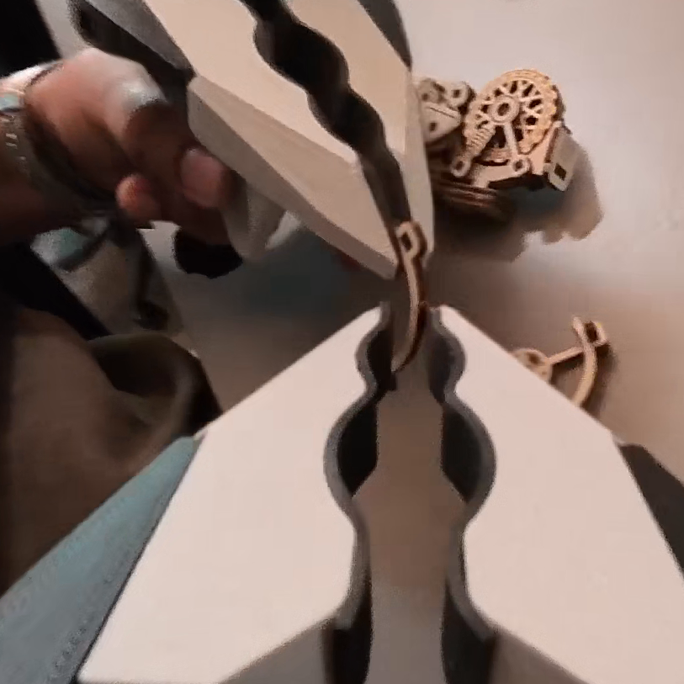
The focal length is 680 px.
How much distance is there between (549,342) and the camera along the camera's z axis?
20.1 centimetres

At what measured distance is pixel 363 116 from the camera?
6.75 inches

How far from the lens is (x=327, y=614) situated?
7.0 cm

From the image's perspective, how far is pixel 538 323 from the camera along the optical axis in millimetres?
206

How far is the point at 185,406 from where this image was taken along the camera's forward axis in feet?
0.966

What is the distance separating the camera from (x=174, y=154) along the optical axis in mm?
203

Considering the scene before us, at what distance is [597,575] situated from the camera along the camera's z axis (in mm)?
71

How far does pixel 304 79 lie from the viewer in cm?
19.6
